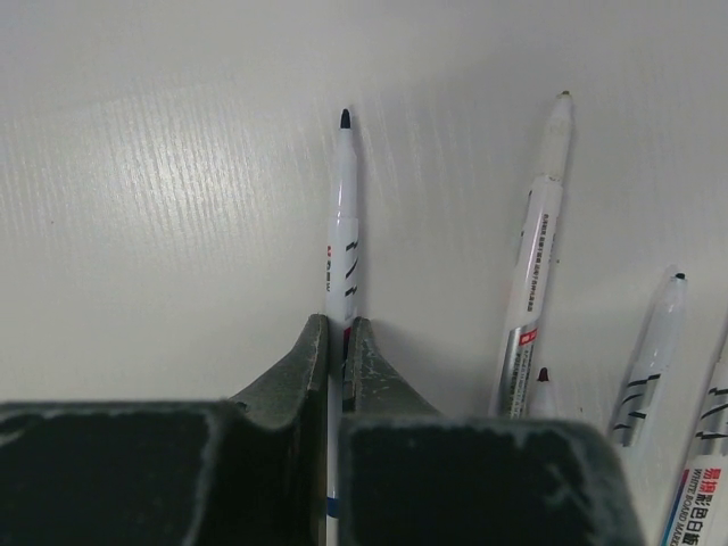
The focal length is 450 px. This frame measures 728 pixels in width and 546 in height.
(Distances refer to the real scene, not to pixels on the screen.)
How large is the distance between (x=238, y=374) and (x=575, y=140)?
137mm

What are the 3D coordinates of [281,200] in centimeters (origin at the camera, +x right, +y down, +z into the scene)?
(-2.8, -2.6, 15.1)

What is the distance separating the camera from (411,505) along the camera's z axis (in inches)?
1.17

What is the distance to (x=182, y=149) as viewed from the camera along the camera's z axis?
6.06 inches

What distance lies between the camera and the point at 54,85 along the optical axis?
0.516ft

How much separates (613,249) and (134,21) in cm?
18.1

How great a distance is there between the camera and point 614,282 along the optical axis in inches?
5.63

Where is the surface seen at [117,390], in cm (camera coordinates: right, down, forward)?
(-8.8, 4.1, 15.8)

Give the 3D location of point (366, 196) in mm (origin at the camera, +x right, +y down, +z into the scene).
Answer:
(1, -27, 149)

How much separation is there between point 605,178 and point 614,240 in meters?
0.02

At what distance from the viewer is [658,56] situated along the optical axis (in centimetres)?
14.0

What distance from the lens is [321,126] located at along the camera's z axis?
0.491 feet

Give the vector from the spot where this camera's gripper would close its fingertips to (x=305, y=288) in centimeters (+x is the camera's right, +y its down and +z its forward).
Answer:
(-2.1, -1.5, 0.2)

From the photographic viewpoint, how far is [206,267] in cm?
15.4

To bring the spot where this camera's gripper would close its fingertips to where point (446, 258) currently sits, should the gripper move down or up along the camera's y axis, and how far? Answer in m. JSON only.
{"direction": "up", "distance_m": 0.024}

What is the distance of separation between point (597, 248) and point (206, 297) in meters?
0.13

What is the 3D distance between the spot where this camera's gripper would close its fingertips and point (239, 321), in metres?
0.04

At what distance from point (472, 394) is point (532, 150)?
3.24 inches

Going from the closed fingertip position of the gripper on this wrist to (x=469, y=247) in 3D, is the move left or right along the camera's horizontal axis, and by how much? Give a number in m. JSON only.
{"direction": "right", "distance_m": 0.034}

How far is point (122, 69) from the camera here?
6.11 inches

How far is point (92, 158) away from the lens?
15.7 cm

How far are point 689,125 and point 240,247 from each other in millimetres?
151
